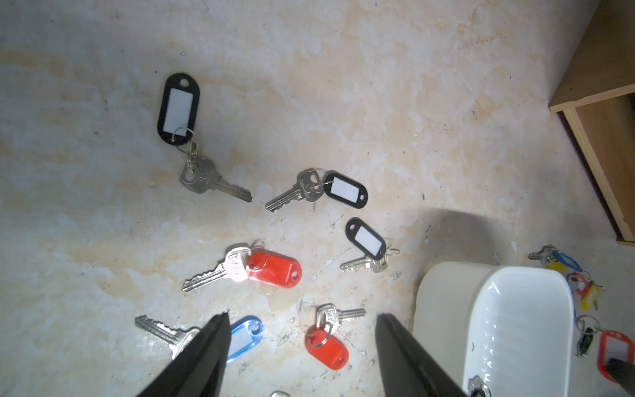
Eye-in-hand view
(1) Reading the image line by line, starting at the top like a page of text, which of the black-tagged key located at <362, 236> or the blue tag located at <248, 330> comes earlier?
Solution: the black-tagged key
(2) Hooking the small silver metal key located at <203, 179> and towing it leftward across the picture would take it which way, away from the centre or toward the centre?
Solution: away from the centre
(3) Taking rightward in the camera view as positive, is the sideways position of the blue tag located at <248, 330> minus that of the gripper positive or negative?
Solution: negative
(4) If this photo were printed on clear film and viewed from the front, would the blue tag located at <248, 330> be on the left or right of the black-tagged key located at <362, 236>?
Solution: left
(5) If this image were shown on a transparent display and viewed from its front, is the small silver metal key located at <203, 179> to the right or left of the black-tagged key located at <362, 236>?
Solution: left
